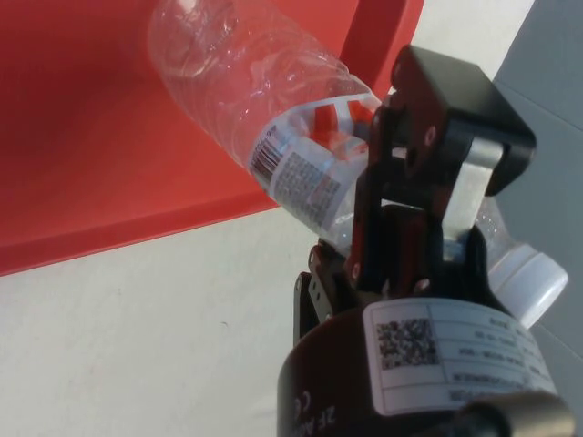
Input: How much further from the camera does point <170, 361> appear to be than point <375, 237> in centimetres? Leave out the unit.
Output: 35
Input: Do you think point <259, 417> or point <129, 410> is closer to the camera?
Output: point <129, 410>
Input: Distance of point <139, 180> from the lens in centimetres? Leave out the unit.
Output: 35
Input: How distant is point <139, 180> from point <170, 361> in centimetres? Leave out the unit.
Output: 23
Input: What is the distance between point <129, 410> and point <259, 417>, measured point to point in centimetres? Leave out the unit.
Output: 26
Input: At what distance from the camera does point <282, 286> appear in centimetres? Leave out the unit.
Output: 56
